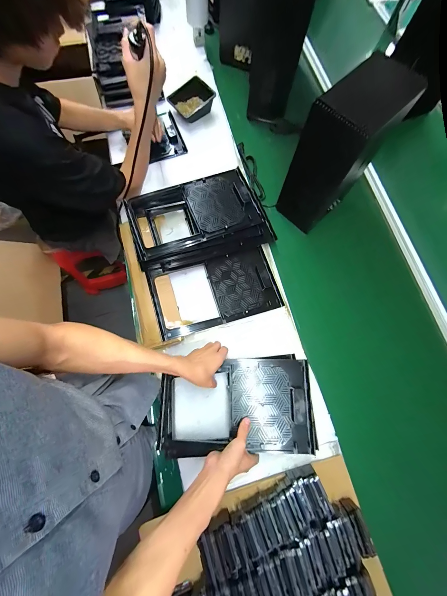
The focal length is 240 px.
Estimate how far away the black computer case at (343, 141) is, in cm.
62.1
